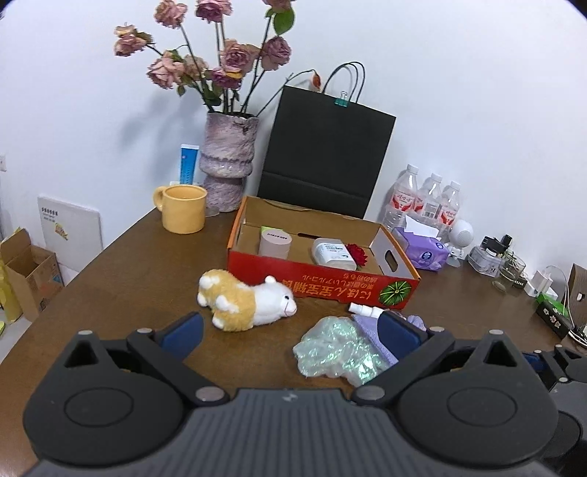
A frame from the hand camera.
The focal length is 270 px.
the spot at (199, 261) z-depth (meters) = 0.467
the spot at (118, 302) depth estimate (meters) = 0.332
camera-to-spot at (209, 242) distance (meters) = 0.529
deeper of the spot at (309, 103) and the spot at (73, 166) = spot at (73, 166)
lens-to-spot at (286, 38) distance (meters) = 0.540
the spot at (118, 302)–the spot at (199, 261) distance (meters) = 0.169
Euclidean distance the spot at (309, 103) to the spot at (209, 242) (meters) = 0.355
